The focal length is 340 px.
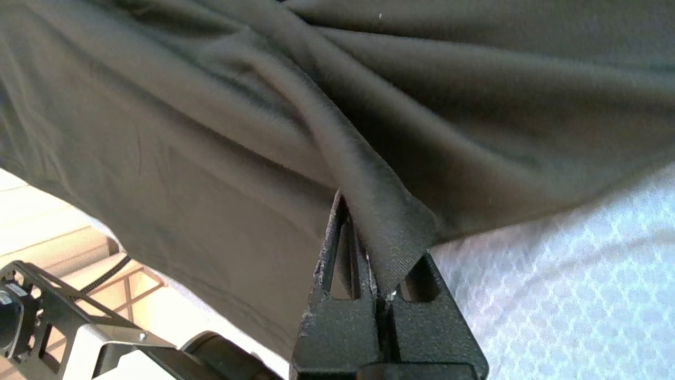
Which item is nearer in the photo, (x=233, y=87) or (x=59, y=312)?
(x=233, y=87)

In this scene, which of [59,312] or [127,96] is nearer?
[127,96]

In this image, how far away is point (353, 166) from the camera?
129 mm

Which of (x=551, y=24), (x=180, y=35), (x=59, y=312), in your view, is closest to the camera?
(x=551, y=24)

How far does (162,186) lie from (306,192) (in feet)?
0.402

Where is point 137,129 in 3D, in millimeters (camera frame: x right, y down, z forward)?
(-135, -43, 227)

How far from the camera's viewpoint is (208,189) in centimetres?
21.7

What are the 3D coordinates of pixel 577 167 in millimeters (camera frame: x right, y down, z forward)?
(95, -10, 134)

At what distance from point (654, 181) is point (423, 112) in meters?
0.091

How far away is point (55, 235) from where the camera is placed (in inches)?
48.14

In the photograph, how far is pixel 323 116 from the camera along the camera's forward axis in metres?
0.145

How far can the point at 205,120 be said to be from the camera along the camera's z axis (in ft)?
0.615

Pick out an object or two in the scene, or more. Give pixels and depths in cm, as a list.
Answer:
- garment [210, 132]: 19.6 cm

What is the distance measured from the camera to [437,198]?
6.12 inches

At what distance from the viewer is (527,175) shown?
13.7 cm

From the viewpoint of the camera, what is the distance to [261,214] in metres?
0.201

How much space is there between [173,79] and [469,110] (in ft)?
0.506

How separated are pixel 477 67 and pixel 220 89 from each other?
124mm
